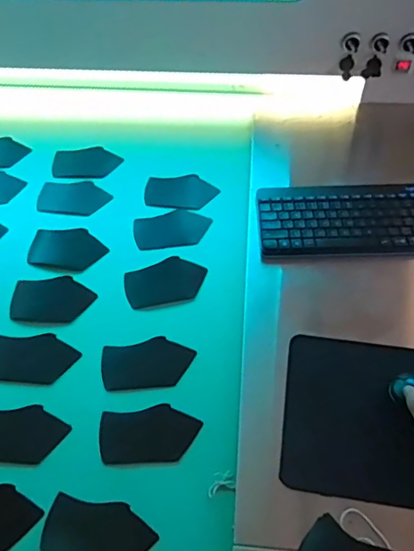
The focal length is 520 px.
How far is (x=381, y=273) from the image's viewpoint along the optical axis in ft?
2.59

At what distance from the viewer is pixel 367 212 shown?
33.57 inches

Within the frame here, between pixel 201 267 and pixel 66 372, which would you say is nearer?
pixel 66 372

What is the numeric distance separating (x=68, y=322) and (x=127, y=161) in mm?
369

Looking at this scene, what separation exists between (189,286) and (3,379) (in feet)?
1.01

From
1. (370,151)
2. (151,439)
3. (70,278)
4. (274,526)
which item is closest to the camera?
(274,526)

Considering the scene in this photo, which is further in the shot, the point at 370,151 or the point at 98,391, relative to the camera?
the point at 370,151

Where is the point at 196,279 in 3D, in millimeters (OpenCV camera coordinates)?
(-17, 7, 835)

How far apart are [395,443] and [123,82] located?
35.09 inches

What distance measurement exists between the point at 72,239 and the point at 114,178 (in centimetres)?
16.9

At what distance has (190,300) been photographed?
0.82m

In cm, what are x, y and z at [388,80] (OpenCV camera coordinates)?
(34.1, -36.7, 100.6)

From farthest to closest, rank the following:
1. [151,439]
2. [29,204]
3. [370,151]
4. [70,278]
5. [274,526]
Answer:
[370,151], [29,204], [70,278], [151,439], [274,526]

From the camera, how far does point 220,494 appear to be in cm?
63.4

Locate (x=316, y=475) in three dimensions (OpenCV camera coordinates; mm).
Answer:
(132, 243, 634)

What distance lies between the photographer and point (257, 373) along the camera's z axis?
27.80 inches

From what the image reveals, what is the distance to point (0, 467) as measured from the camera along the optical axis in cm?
66.4

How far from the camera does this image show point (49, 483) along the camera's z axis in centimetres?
65.0

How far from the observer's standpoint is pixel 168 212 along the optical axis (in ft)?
3.04

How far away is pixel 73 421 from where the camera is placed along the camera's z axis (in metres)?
0.69

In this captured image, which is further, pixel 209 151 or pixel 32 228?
pixel 209 151

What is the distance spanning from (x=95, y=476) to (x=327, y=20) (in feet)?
2.83

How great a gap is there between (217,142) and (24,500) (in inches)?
27.77
